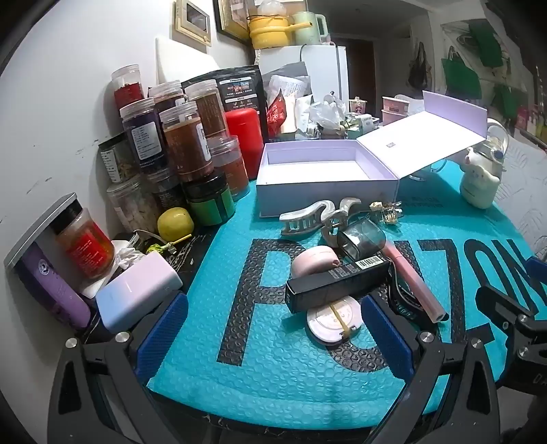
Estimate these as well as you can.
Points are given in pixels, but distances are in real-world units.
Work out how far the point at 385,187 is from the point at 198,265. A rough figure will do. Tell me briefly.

Approximately 30 centimetres.

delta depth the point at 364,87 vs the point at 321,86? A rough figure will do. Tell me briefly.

Roughly 195 centimetres.

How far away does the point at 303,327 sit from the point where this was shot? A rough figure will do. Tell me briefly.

Approximately 18 centimetres.

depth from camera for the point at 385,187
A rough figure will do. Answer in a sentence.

That's 29 centimetres.

